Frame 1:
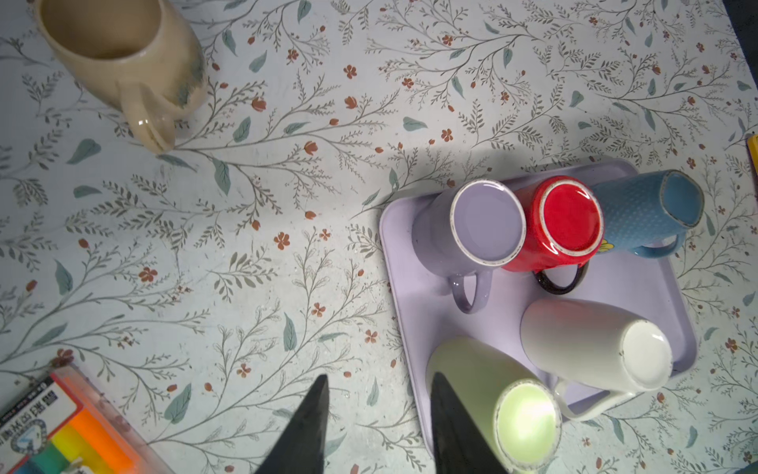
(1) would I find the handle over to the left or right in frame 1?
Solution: Left.
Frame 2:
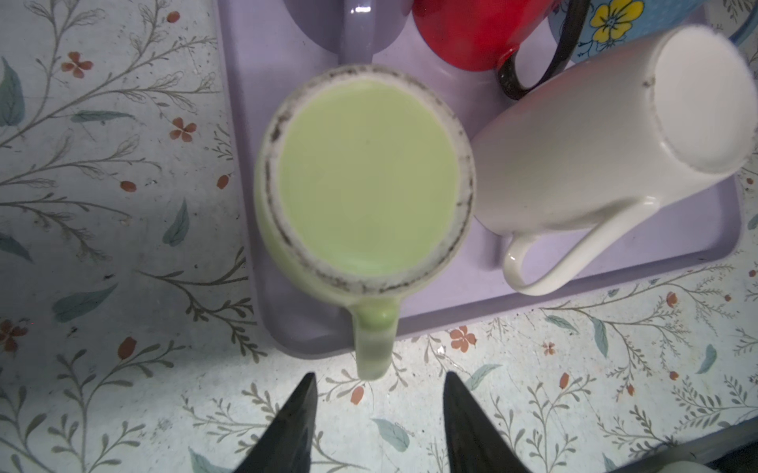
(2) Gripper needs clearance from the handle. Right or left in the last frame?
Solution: Left.
